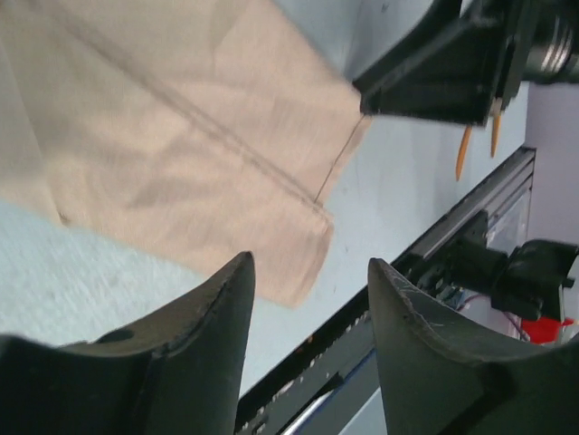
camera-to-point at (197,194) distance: 24.9 cm
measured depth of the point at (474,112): 24.4 cm
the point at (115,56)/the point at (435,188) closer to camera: the point at (115,56)
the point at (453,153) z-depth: 46.9 cm
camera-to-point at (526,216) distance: 72.3 cm
